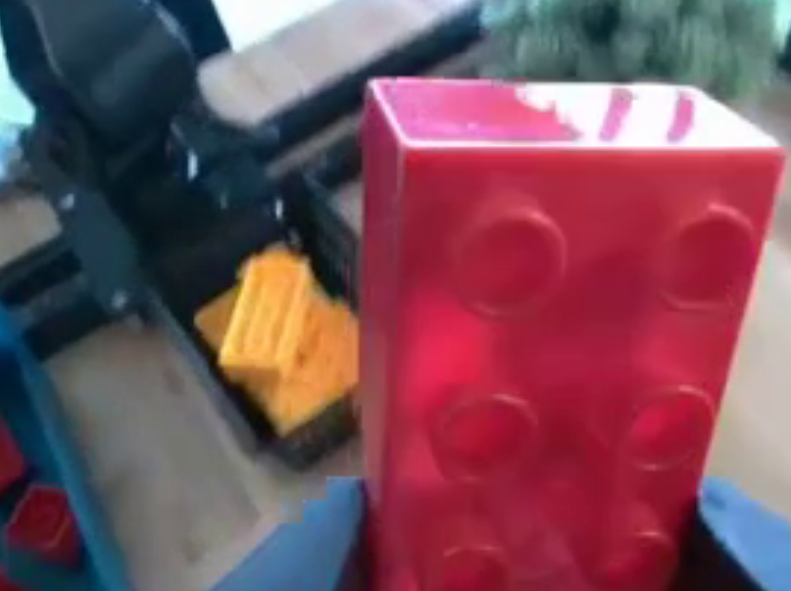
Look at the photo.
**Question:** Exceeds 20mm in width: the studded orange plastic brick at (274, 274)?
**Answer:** Yes.

